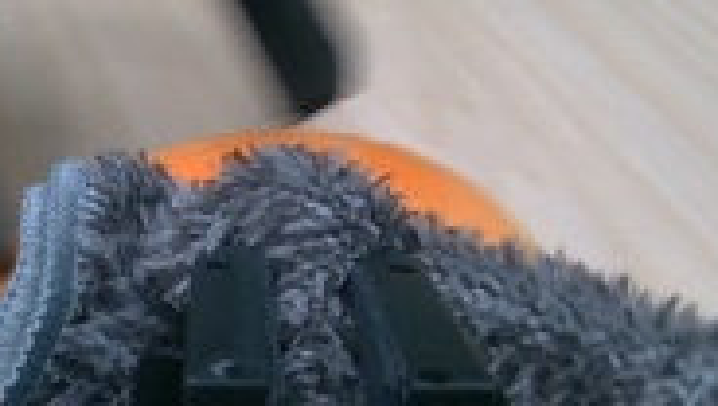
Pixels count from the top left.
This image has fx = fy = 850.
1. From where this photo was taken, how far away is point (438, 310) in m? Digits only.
0.086
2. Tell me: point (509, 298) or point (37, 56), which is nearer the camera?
point (509, 298)
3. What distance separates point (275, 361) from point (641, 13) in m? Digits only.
0.321
